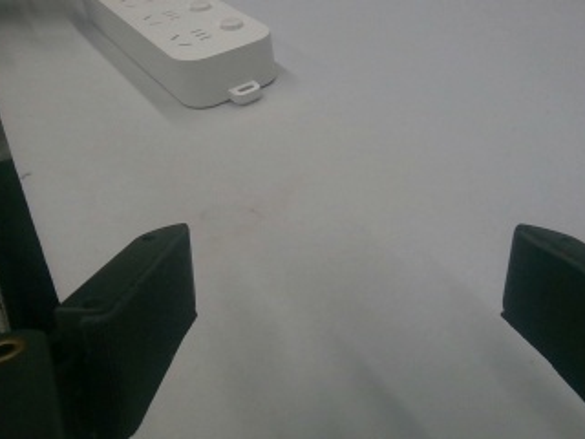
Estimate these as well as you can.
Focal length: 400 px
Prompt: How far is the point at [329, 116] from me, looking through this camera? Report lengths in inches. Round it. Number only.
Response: 9

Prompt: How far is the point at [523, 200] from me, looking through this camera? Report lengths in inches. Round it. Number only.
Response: 7

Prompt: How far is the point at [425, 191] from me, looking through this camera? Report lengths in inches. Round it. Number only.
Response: 8

